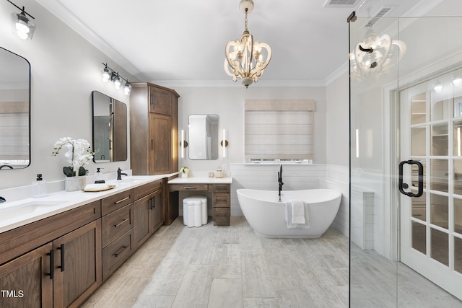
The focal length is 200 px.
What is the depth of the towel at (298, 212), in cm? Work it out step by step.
Opposite edges: (297, 200), (299, 224)
Actual size ≈ 32.8 cm
Apparent size = √((299 − 297)² + (224 − 200)²) = 24 px
Depth = focal length × actual size / apparent size = 200 × 32.8 / 24 = 273.3 cm
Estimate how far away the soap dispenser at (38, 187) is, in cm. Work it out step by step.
Opposite edges: (39, 173), (39, 197)
Actual size ≈ 20.4 cm
Apparent size = 197 − 173 = 24 px
Depth = focal length × actual size / apparent size = 200 × 20.4 / 24 = 170.0 cm
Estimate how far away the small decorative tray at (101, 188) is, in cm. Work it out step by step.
Opposite edges: (83, 188), (115, 187)
Actual size ≈ 31.6 cm
Apparent size = √((115 − 83)² + (188 − 187)²) = 32 px
Depth = focal length × actual size / apparent size = 200 × 31.6 / 32 = 197.5 cm
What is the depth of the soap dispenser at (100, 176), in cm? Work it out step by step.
Opposite edges: (99, 167), (99, 183)
Actual size ≈ 20.2 cm
Apparent size = 183 − 167 = 16 px
Depth = focal length × actual size / apparent size = 200 × 20.2 / 16 = 252.5 cm
